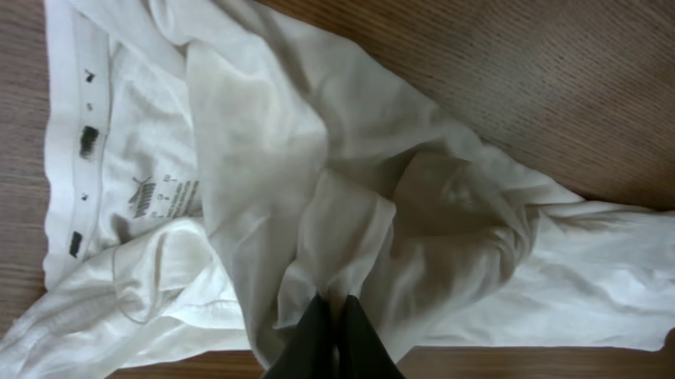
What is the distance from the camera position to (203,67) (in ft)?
0.433

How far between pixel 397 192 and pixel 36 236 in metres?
0.178

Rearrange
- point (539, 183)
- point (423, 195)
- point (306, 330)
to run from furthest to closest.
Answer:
point (539, 183)
point (423, 195)
point (306, 330)

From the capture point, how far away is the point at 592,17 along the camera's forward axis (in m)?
0.162

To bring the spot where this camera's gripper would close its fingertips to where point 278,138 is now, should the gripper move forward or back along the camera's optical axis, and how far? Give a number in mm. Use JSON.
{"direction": "forward", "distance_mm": 53}

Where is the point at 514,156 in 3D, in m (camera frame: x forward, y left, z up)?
(0.204, -0.106, 0.020)

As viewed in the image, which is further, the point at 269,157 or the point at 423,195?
the point at 423,195

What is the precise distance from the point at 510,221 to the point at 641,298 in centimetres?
26.3

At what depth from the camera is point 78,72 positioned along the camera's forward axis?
0.125 metres

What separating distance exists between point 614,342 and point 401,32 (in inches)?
19.73

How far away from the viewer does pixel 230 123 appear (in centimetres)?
14.2

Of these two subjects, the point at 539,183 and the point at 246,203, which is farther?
the point at 539,183

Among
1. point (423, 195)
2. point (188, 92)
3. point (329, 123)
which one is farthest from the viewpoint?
point (423, 195)

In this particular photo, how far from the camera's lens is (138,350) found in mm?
186

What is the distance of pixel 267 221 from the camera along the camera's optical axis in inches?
5.59

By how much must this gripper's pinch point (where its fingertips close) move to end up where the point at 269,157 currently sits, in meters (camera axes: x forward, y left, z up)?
(0.054, 0.029, 0.048)

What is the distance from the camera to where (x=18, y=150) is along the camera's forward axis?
0.449ft

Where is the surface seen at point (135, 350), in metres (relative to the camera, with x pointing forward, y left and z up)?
(0.180, 0.108, -0.085)

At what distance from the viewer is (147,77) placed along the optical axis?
13.3 centimetres

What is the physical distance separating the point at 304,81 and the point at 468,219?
12.5 centimetres

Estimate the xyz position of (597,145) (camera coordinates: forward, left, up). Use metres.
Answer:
(0.215, -0.165, 0.028)

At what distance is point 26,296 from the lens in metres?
0.180

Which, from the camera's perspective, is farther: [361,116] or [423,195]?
[423,195]

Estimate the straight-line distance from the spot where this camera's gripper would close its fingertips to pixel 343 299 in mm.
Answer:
8

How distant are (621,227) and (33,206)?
374 mm

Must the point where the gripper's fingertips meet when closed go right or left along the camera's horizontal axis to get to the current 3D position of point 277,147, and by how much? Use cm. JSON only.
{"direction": "left", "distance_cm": 2.5}

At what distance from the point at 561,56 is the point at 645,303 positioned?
0.348m
